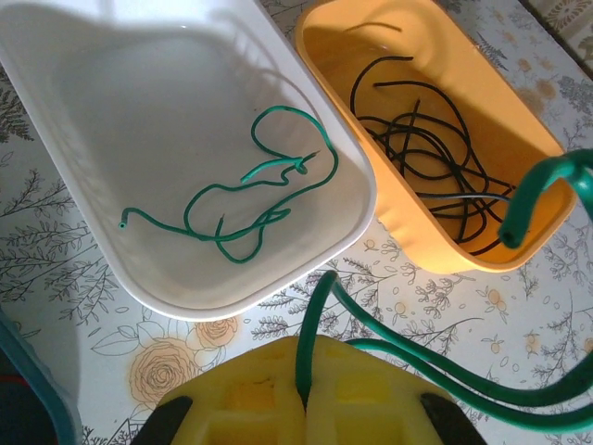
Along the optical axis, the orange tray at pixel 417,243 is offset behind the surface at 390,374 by 19.3 centimetres.
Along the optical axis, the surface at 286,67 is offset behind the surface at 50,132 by 7.2 centimetres.
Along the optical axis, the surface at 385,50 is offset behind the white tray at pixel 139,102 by 9.0 centimetres.
